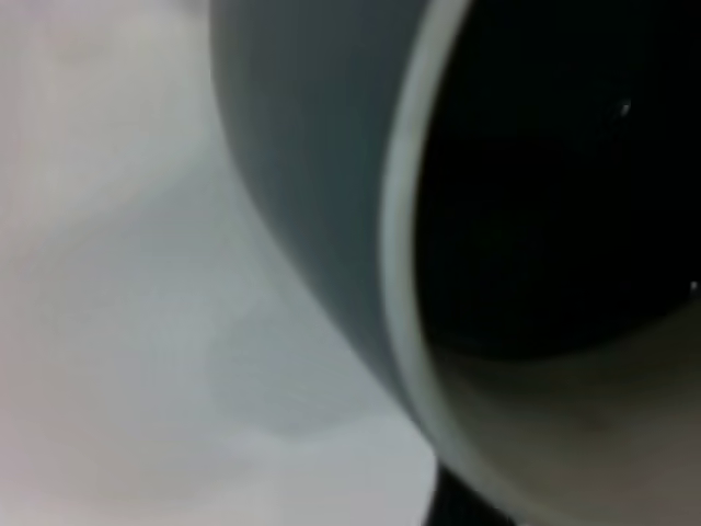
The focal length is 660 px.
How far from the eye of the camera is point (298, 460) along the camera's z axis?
191 mm

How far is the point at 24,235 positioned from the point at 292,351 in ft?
0.226

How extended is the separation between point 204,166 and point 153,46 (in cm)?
2.6

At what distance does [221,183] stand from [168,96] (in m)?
0.022

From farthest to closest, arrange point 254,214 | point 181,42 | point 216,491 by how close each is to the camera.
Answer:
point 216,491 > point 254,214 > point 181,42

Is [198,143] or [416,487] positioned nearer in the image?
[198,143]

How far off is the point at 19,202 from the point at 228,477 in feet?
0.305

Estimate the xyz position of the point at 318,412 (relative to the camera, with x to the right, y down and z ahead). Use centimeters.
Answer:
(-0.7, 4.0, 18.5)

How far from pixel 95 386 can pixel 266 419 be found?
0.148ft

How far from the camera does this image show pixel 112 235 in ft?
0.482

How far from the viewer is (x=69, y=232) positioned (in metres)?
0.144

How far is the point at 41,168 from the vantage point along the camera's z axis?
0.137 meters

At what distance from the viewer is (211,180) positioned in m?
0.147

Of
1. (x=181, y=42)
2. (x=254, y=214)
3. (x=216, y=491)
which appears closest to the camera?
(x=181, y=42)

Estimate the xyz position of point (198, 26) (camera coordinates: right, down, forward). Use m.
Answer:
(-0.029, -0.048, 0.133)

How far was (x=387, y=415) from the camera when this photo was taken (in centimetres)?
19.2

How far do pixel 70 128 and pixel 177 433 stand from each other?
83mm

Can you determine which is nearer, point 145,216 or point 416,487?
point 145,216

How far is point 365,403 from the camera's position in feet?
0.617

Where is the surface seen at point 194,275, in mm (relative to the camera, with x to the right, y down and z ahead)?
(-35, 2, 157)

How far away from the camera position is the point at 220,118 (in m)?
0.142

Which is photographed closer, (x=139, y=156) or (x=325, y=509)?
(x=139, y=156)

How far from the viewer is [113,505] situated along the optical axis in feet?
0.591
